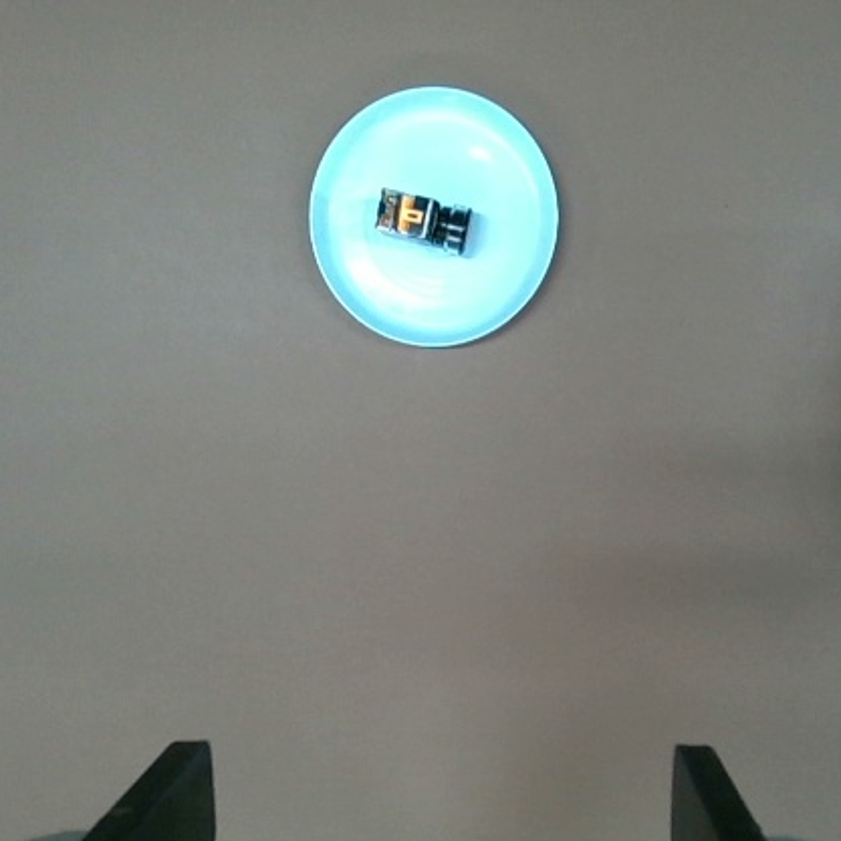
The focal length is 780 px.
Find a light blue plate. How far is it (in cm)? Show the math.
Location: (448, 146)
Edge pixels: (433, 87), (433, 345)
Span in pixels = 345 - 87 = 258 px
Actual span ≈ 18.5 cm
Depth = focal length * actual span / span in pixels = 780 * 18.5 / 258 = 55.9 cm
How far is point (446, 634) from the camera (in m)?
0.652
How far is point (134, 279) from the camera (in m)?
0.611
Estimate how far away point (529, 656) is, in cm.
65.2
